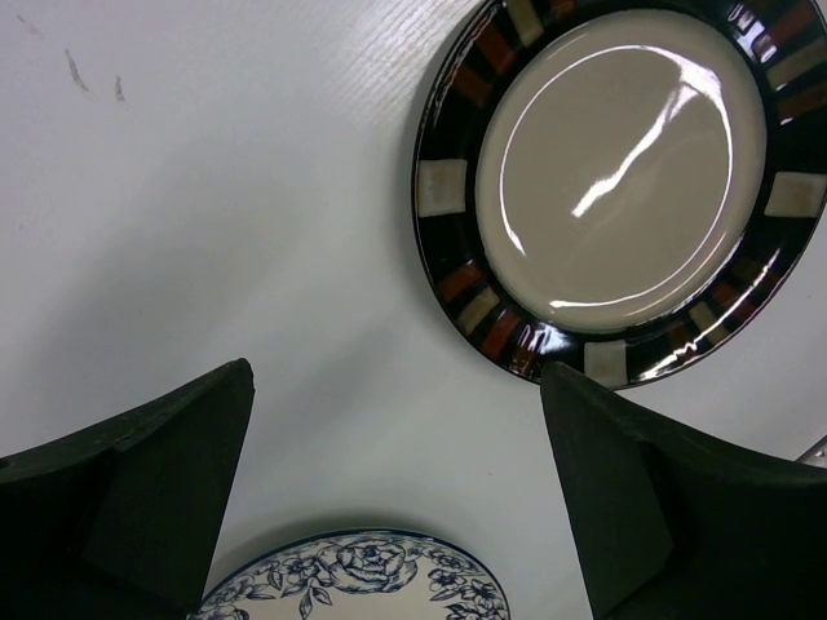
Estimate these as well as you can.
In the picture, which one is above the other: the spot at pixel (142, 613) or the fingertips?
the fingertips
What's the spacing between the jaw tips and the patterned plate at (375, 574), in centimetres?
23.2 cm
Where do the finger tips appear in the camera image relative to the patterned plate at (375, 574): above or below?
above
